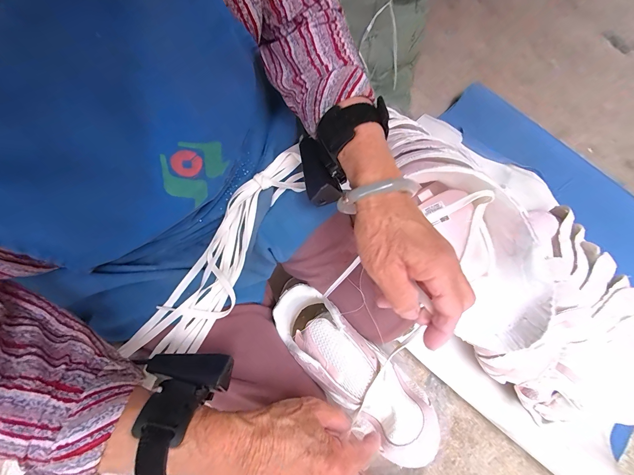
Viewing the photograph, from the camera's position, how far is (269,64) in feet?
0.938

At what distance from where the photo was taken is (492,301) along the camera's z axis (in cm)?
31.3

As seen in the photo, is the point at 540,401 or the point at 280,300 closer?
the point at 280,300

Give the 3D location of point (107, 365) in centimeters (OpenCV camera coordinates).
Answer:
(-17.2, 10.5, 23.7)

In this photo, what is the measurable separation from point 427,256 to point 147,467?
0.824 feet

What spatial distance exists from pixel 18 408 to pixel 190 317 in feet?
0.462

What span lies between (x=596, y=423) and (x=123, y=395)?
2.604 ft

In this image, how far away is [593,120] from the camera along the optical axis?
2.763ft

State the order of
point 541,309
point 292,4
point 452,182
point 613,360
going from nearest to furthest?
point 292,4 < point 541,309 < point 452,182 < point 613,360

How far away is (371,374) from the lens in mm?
311

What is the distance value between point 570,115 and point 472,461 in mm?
961

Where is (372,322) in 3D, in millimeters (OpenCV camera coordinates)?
(64, 98, 331)

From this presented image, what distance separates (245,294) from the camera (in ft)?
1.220

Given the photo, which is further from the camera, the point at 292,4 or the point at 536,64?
the point at 536,64

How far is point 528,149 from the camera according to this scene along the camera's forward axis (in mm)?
815

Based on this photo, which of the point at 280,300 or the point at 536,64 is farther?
the point at 536,64

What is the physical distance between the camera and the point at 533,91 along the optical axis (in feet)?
2.889

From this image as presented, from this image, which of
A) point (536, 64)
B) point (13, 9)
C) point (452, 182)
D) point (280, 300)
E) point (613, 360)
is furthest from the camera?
point (536, 64)

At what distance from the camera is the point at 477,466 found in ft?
1.962

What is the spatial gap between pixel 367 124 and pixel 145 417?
0.277 metres

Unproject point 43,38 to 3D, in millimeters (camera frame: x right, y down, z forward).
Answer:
(-127, -93, 135)

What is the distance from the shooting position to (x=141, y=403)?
0.715 ft

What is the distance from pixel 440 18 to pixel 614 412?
45.47 inches
